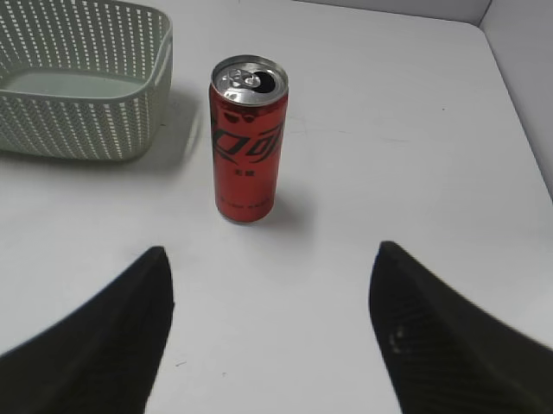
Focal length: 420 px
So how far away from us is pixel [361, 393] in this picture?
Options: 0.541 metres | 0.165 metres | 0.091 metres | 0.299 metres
0.299 metres
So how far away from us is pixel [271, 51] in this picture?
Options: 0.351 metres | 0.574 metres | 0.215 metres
0.574 metres
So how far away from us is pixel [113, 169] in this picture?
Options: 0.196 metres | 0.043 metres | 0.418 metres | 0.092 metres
0.418 metres
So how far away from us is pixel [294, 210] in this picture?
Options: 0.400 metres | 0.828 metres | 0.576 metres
0.400 metres
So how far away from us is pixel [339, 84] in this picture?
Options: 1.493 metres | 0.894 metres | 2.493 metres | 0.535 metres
0.535 metres
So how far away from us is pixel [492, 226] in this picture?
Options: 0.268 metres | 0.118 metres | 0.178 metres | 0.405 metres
0.405 metres
